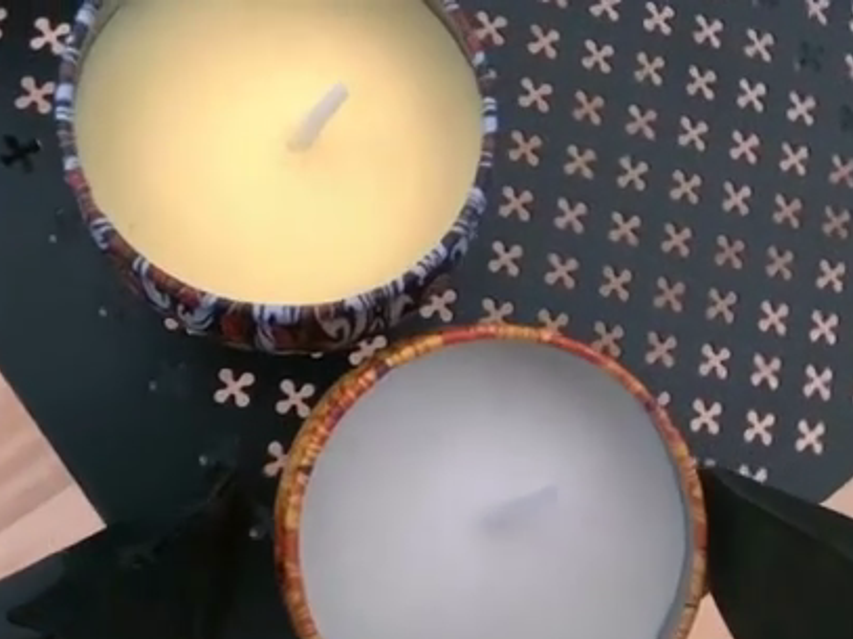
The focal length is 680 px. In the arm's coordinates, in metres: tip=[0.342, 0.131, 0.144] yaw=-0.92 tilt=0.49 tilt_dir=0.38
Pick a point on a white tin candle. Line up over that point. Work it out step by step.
White tin candle: at (493, 533)
Where the gripper would land: (477, 501)
Error right in the image ≈ 0.000 m
Error up in the image ≈ -0.004 m
Image right, in the arm's axes = (cos(yaw), sin(yaw)) = (cos(-0.92), sin(-0.92)) = (0.606, -0.796)
Image up, in the arm's axes = (-sin(yaw), cos(yaw)) = (0.796, 0.606)
Move = error right × image right + error up × image up = 0.000 × (0.606, -0.796) + (-0.004) × (0.796, 0.606) = (-0.003, -0.002) m
Goal = tip + move = (0.342, 0.131) + (-0.003, -0.002) = (0.339, 0.129) m
Distance to move = √((-0.003)² + (-0.002)²) = 0.004 m
Already lined up (within 0.02 m)? 0.004 < 0.02, so yes
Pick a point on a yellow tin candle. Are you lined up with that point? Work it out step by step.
Yellow tin candle: at (279, 135)
Where the gripper would land: (477, 501)
Error right in the image ≈ -0.031 m
Error up in the image ≈ 0.052 m
Image right, in the arm's axes = (cos(yaw), sin(yaw)) = (cos(-0.92), sin(-0.92)) = (0.606, -0.796)
Image up, in the arm's axes = (-sin(yaw), cos(yaw)) = (0.796, 0.606)
Move = error right × image right + error up × image up = -0.031 × (0.606, -0.796) + 0.052 × (0.796, 0.606) = (0.023, 0.056) m
Goal = tip + move = (0.342, 0.131) + (0.023, 0.056) = (0.365, 0.187) m
Distance to move = √(0.023² + 0.056²) = 0.061 m
Lined up (within 0.02 m)? 0.061 ≥ 0.02, so no
